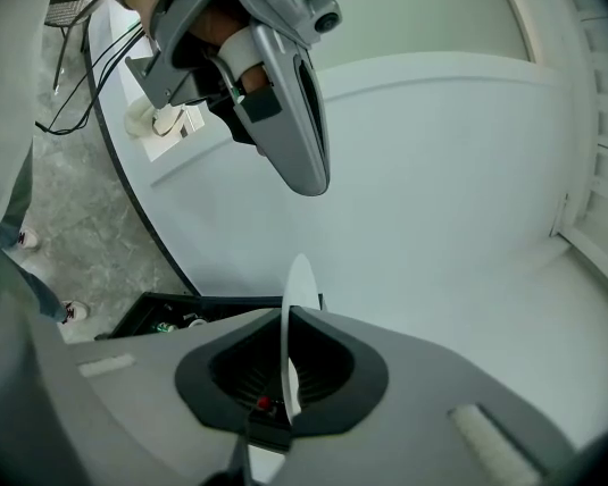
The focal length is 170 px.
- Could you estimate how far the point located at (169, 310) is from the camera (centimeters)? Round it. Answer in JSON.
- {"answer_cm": 71}
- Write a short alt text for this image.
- Two grey grippers over a white surface, one holding a thin white object.
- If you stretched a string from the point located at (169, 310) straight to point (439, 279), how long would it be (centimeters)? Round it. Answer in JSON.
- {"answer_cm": 141}
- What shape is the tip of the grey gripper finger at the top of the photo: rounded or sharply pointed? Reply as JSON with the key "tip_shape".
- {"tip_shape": "rounded"}
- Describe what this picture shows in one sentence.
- A fisheye view from a gripper shows a thin white object held upright in its grey jaws, with another grey gripper held by a hand above a white surface and part of a person's legs at the left.
